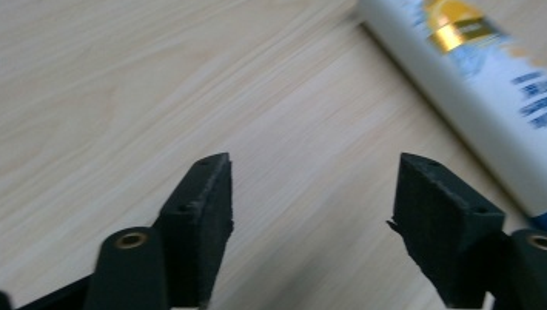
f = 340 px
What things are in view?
A white printed container, a pale wood-grain surface and two black gripper fingers are in view.

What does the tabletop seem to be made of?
Light wood or wood laminate

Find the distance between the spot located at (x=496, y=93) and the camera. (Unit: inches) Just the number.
5.6

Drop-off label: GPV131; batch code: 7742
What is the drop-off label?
GPV131

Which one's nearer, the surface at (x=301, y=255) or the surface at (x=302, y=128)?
surface at (x=301, y=255)

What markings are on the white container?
It has a yellow and gold design, pale blue patterning and dark blue characters.

